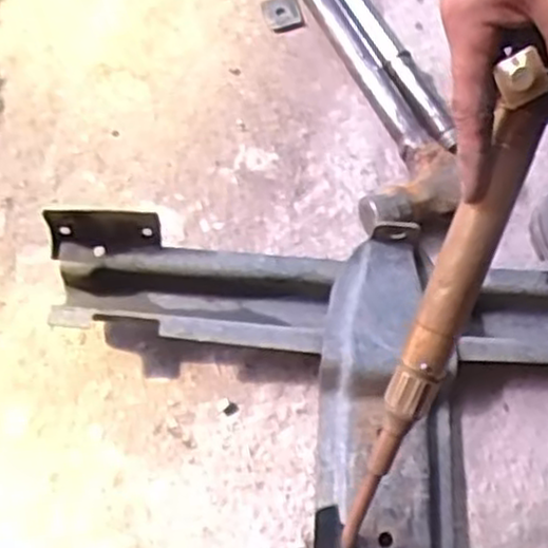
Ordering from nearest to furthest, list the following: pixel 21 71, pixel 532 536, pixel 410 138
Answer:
pixel 532 536
pixel 410 138
pixel 21 71

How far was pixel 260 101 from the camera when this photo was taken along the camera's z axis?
0.673 meters

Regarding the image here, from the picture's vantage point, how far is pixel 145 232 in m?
0.570

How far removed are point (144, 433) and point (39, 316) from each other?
0.123 meters

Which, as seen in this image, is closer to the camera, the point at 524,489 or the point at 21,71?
the point at 524,489

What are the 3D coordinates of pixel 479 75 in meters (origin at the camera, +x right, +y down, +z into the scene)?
(0.095, -0.091, 0.357)

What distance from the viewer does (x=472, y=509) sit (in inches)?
21.06

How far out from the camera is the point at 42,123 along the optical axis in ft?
2.194

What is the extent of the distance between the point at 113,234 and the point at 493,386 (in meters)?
0.298

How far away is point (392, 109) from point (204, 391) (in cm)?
27.2

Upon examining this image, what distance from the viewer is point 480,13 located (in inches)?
13.57

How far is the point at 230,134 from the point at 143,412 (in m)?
0.244

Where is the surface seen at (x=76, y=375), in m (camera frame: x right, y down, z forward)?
(-0.144, 0.074, 0.580)

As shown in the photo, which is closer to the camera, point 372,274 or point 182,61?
point 372,274

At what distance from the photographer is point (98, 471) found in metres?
0.554

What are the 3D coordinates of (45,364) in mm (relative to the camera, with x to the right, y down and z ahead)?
(-167, 67, 583)

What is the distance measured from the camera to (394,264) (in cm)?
55.6

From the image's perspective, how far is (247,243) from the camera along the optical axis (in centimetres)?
62.5

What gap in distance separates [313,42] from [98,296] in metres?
0.297

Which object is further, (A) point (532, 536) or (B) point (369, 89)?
(B) point (369, 89)

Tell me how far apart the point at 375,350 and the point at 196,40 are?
336 mm

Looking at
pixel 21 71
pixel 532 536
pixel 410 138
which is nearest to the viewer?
pixel 532 536

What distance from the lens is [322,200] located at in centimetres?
63.4
